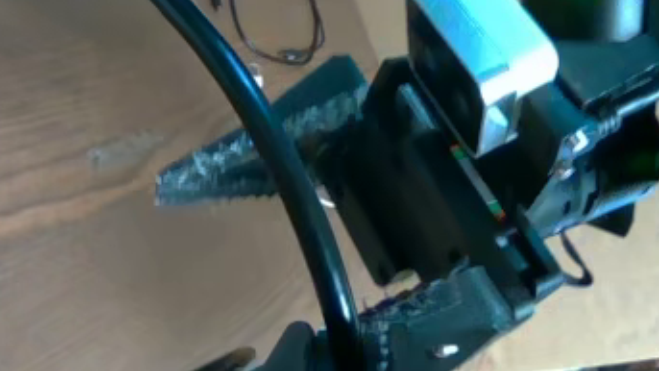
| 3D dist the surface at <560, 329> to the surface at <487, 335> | 82.1 centimeters |
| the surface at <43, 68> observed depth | 49.8 centimeters |
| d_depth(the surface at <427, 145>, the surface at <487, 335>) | 2.8 centimeters |
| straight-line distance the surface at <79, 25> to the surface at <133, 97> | 7.5 centimeters |
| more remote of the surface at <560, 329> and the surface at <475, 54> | The surface at <560, 329> |
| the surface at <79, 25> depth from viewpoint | 53.5 centimeters |
